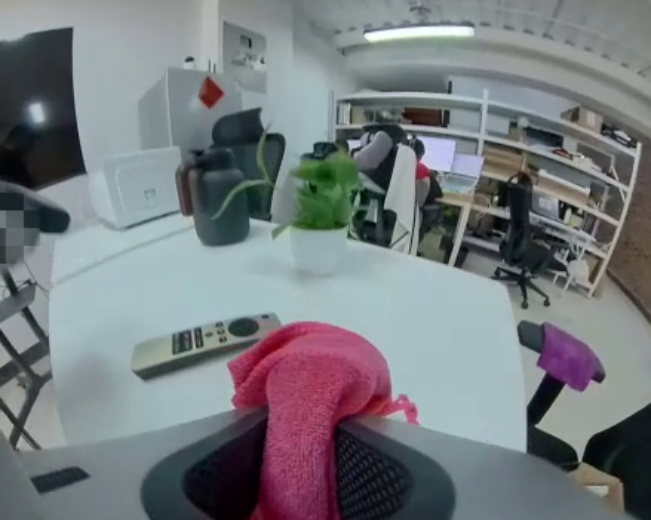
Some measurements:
How far do you reckon the bunched pink cloth at (x=307, y=420) is from the slim gold remote control at (x=203, y=342)?
174 mm
How far into the scene is the slim gold remote control at (x=203, y=342), counting from the camera?
199 mm
Given 120 mm, is pixel (x=418, y=328) nearer the camera than that? Answer yes or no.
no
